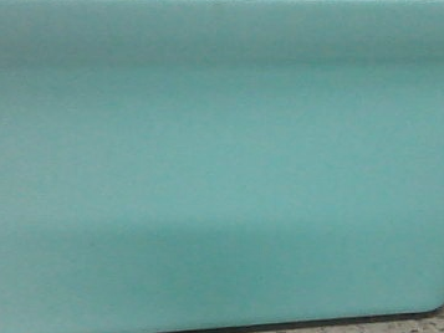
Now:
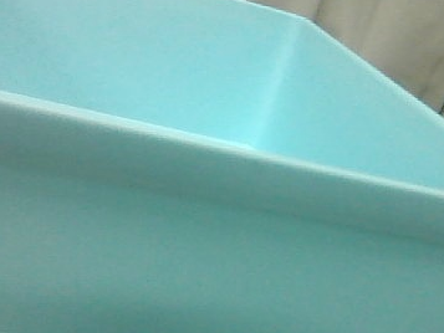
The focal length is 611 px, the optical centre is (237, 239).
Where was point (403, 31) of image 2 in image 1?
out of view
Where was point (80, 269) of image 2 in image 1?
[63, 169]
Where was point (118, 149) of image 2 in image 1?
[61, 20]
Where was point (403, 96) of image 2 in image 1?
out of view
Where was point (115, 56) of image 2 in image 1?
out of view
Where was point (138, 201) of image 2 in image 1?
[102, 79]
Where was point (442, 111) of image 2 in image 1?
out of view
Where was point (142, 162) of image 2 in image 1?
[91, 29]
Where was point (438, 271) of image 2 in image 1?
out of view
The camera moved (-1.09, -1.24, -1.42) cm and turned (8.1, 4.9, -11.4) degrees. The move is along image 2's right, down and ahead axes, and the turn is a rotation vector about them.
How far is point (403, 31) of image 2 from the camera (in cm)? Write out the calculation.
Match in image 1: out of view, so can't triangulate
Depth ≈ 61.8 cm
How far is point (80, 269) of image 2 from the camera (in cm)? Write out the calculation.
Match in image 1: (63, 169)
Lens distortion: small
Corrected for the turn = (63, 169) rotated by (-8.1, -4.9, 11.4) degrees = (17, 216)
Disparity in x = 17 − 80 = -63 px
Pixels from centre = 17 − 237 = -220 px
Depth = (focal length × move right − pixels from centre × move ahead) ÷ disparity = (611 × (-1.09) − (-220) × (-1.42)) ÷ (-63) = (-665.99 − 312.4) ÷ (-63) = -978.39 ÷ (-63) = 15.5 cm
